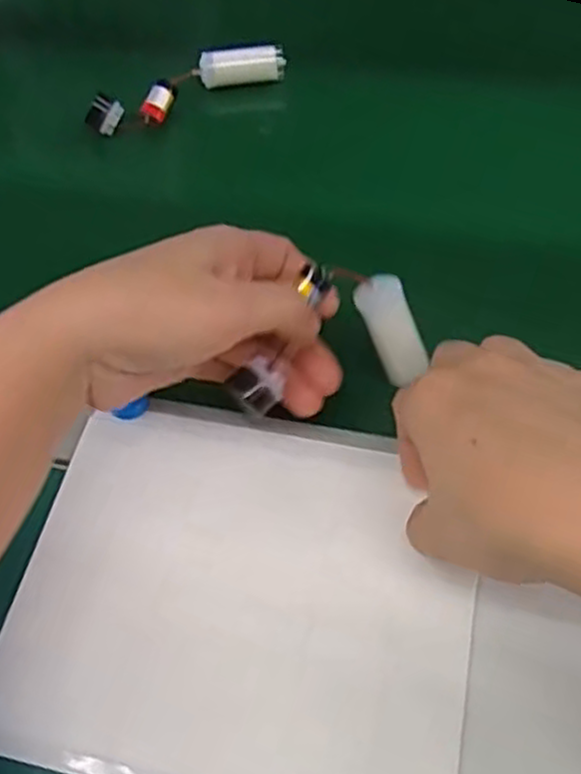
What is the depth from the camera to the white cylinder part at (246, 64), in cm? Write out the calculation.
Edge pixels: (196, 72), (286, 62)
Physical span across the line of sight: about 5.8 cm
Span in pixels = sqrt((286 - 196)^2 + (72 - 62)^2) = 91 px
Focal length: about 770 px
Depth = focal length * physical span / span in pixels = 770 * 5.8 / 91 = 49.1 cm
